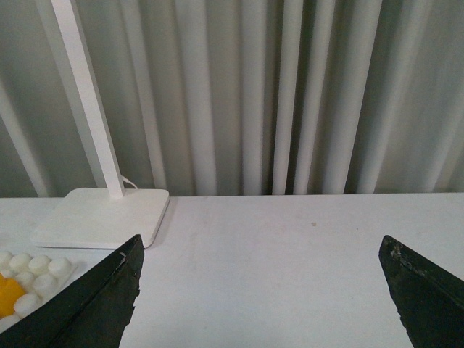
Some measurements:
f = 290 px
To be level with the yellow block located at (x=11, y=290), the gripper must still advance 0.163 m.
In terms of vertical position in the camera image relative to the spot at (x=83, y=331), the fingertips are further up.
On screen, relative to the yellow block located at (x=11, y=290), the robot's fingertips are higher.
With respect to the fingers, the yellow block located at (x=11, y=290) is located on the left.
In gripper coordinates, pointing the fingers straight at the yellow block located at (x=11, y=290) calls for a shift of 0.284 m left and 0.232 m down.
